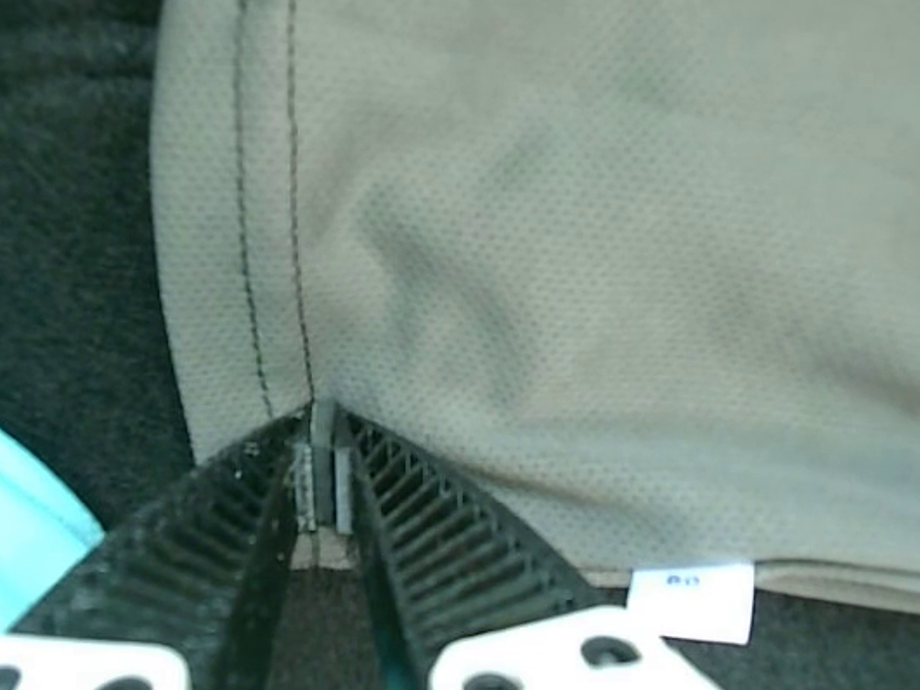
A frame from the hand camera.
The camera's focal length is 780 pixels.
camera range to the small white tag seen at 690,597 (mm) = 153
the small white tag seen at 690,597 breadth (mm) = 14
